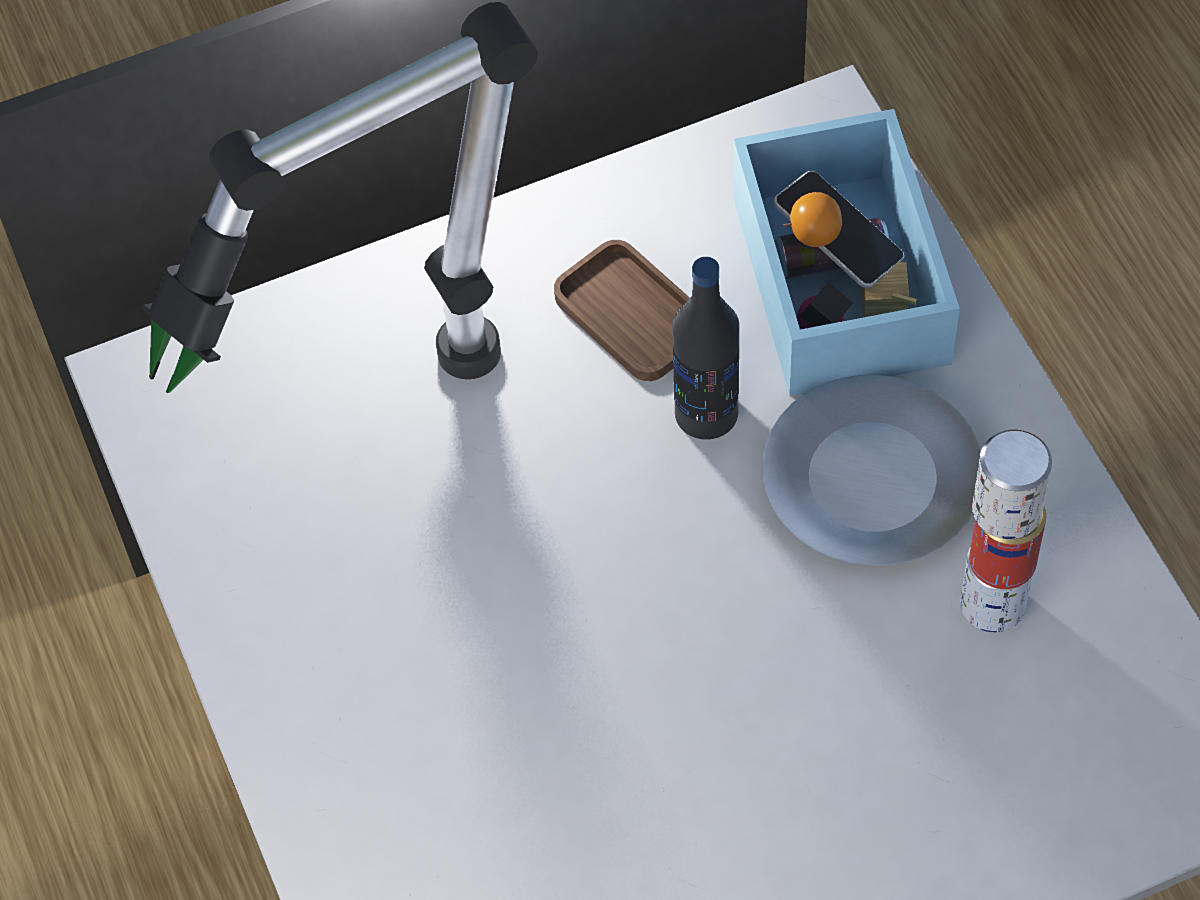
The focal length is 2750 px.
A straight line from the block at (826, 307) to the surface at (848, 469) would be 0.19 metres long.
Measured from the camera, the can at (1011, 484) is 2.83 metres away.
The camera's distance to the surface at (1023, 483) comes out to 2.83 metres.
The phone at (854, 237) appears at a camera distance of 3.31 metres.
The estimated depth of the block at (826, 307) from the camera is 3.23 metres.
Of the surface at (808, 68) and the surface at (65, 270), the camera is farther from the surface at (808, 68).
